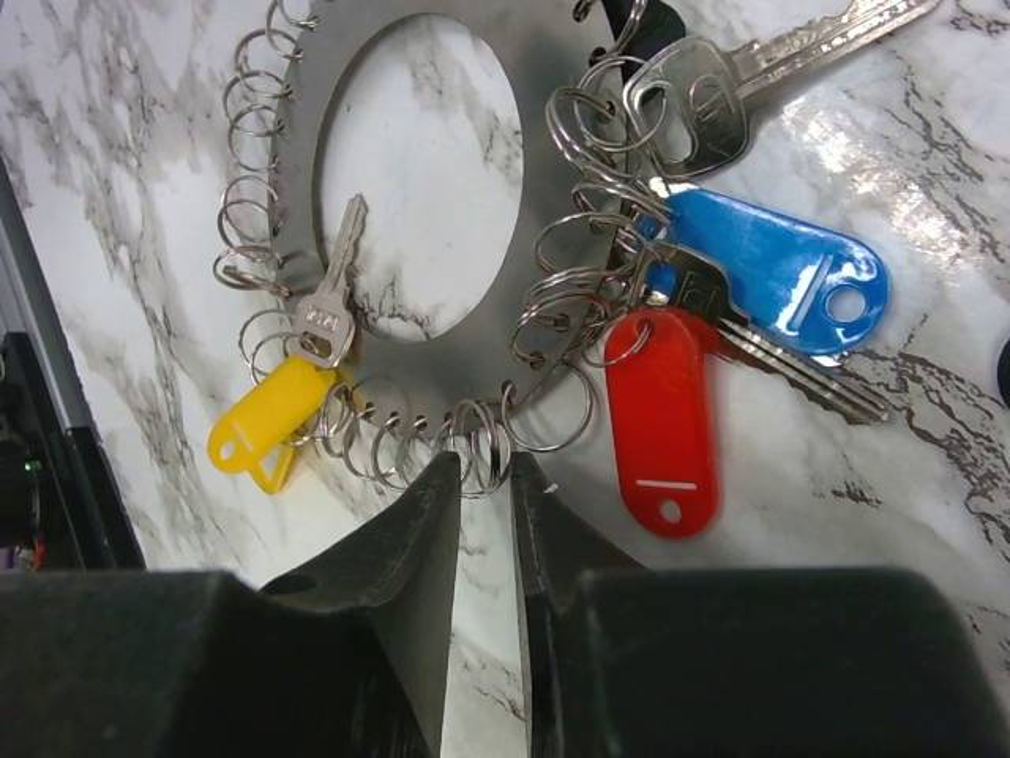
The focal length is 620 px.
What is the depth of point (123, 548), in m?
0.336
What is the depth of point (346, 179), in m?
0.193
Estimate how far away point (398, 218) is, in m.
0.181
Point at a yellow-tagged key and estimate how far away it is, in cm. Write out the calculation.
Location: (289, 395)
Opposite edges: (239, 472), (296, 358)
Apparent span = sqrt((296 - 239)^2 + (472 - 358)^2) = 127 px
Real span: about 3.9 cm
Distance = focal length * real span / apparent span = 620 * 3.9 / 127 = 19.0 cm
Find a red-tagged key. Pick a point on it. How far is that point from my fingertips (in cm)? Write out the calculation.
Where the fingertips would meet: at (483, 464), depth: about 14.9 cm
Red-tagged key: at (657, 387), depth: about 12.7 cm
Ahead = object depth - fingertip depth = 12.7 - 14.9 = -2.2 cm
Right of the fingertips: about 3.6 cm
Down from the fingertips: about -1.9 cm
Total distance = sqrt(ahead^2 + right^2 + down^2) = sqrt((-2.2)^2 + 3.6^2 + (-1.9)^2) = 4.6 cm
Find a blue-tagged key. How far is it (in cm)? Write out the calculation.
Location: (808, 283)
Opposite edges: (752, 323), (787, 216)
Apparent span = sqrt((787 - 752)^2 + (323 - 216)^2) = 113 px
Real span: about 2.0 cm
Distance = focal length * real span / apparent span = 620 * 2.0 / 113 = 11.0 cm
